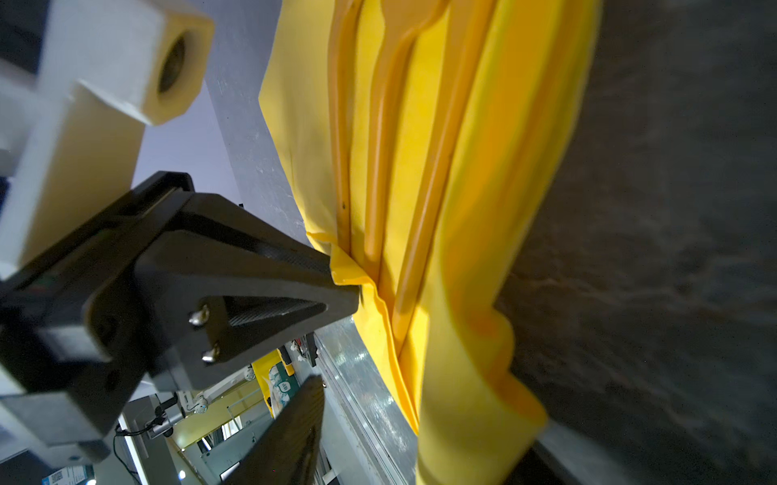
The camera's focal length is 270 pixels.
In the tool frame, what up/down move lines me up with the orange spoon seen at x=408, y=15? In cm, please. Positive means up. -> +10.1
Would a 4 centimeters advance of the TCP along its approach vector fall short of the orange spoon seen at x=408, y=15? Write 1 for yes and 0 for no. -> 0
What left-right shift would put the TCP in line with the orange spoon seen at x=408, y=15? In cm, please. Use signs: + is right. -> +0.5
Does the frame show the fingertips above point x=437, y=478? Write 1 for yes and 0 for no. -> 1
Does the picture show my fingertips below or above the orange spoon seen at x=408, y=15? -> below
